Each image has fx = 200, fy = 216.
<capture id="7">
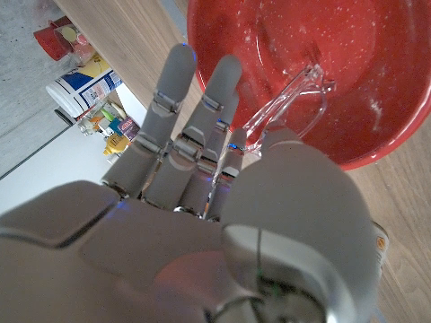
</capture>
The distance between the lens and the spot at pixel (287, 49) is 0.172 m.
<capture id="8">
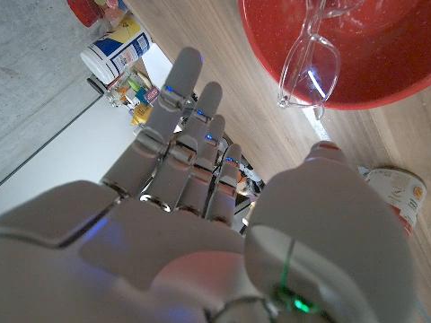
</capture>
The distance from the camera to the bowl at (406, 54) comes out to 0.154 m.
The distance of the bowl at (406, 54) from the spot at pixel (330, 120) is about 0.120 m.
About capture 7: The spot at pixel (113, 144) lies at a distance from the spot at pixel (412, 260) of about 1.146 m.
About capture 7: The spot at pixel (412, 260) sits 0.249 m from the camera.
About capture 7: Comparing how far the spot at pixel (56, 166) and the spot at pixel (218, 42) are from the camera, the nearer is the spot at pixel (218, 42).
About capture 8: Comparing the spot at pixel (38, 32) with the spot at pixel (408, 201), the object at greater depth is the spot at pixel (38, 32).
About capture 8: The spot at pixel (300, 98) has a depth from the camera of 0.206 m.
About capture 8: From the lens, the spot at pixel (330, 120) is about 0.271 m away.
